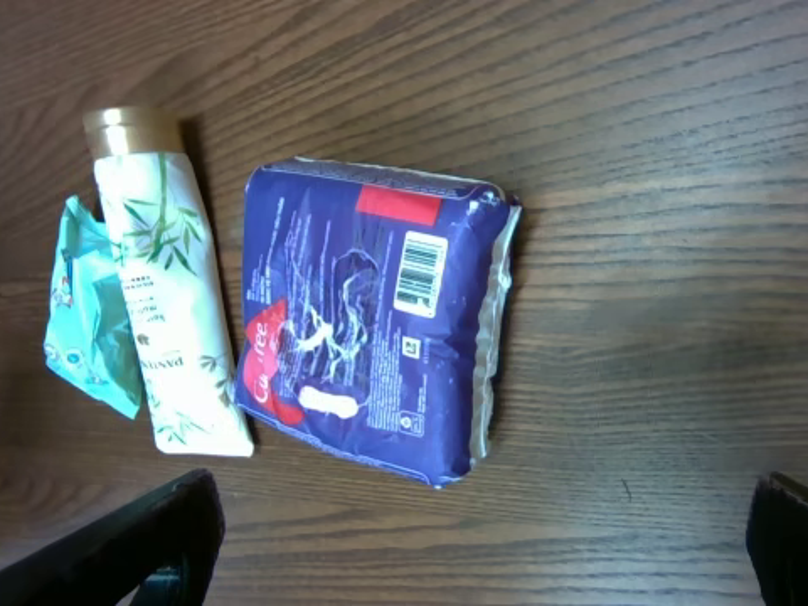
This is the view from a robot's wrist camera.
If the image's left-right axis were reversed, which side of the teal pouch would the barcode be on: left or right? Left.
To stretch a string straight from the camera to one object, which needs the longer string, the teal pouch or the barcode? The teal pouch.
In an unaltered print of this photo, which half, right or left, should you tell a friend to check for the teal pouch? Left.
If you index the photo as a matrix with rows counted from the top, does the barcode sit in an earlier row than the teal pouch? Yes.
If a radar at the camera scanned the scene, which of the teal pouch or the barcode would give the shorter echo delay? The barcode.
